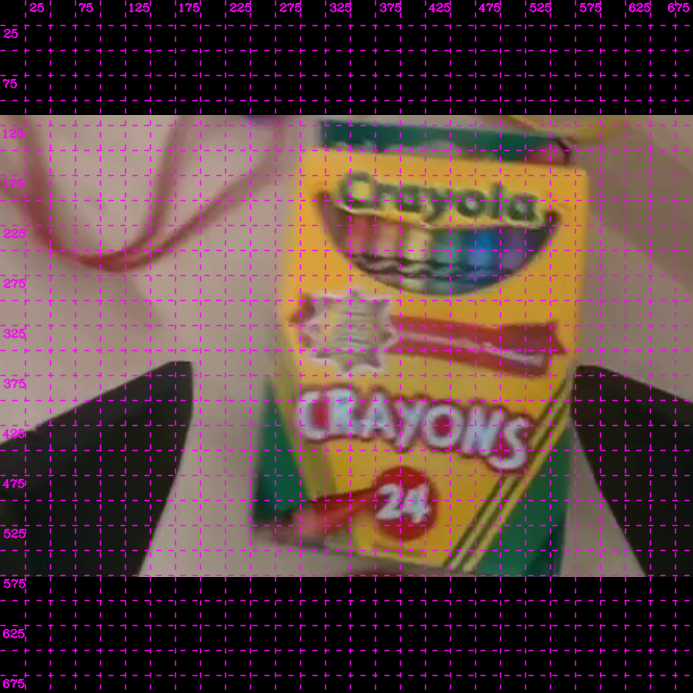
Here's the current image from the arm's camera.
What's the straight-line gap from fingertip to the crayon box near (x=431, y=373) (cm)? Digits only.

2.4

